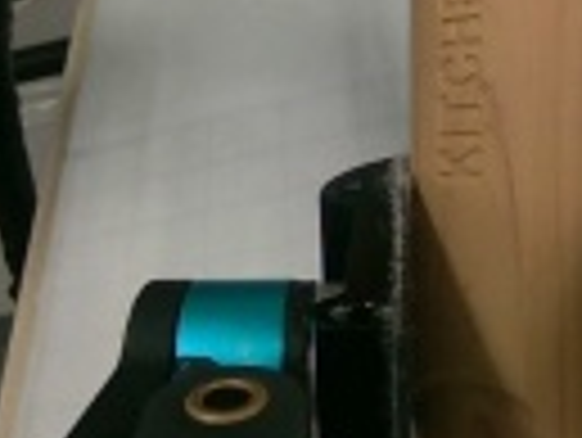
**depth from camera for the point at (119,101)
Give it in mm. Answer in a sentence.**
The point at (119,101) sits 342 mm from the camera.

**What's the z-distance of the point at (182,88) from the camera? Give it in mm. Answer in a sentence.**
From the lens, the point at (182,88) is about 335 mm away.

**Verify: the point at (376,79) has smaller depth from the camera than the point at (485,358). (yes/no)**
no

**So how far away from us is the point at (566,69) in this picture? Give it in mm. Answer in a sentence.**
Measured from the camera, the point at (566,69) is 80 mm away.

